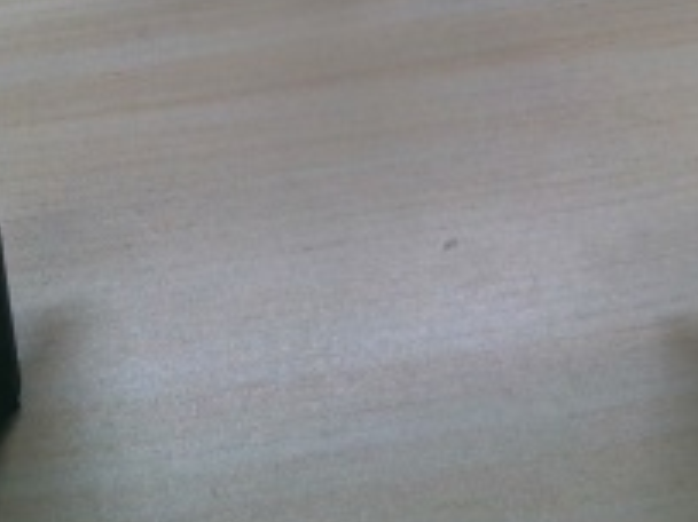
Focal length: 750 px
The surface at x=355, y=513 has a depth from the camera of 10 cm.
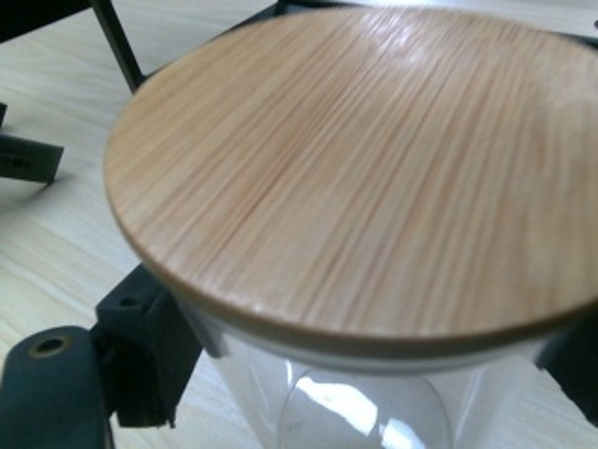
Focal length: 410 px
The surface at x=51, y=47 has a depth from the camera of 42 cm.
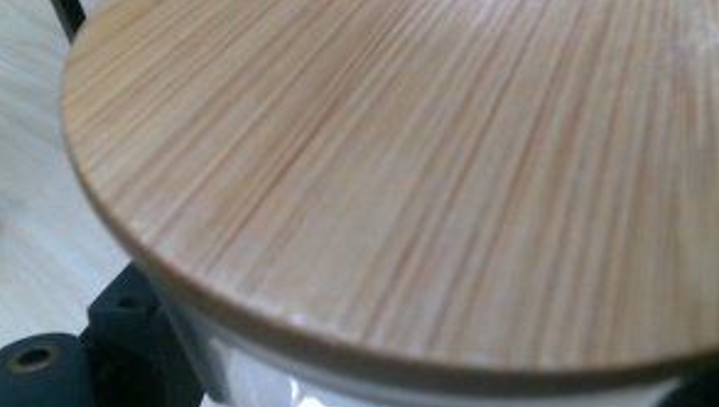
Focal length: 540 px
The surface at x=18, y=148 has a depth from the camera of 27 cm.
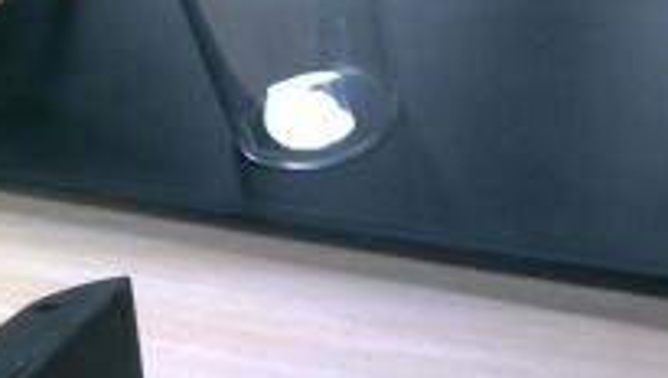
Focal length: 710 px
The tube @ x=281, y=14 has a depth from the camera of 21 cm.
